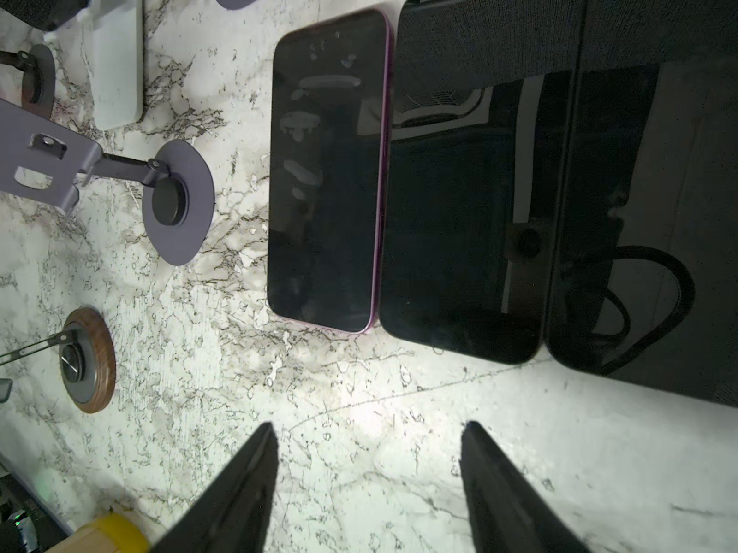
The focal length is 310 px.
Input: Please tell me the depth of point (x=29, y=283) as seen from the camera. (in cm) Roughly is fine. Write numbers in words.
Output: Thirty-six centimetres
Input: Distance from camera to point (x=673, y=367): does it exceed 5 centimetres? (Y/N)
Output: Y
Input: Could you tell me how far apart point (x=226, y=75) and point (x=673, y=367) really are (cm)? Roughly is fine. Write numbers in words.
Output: Twenty-six centimetres
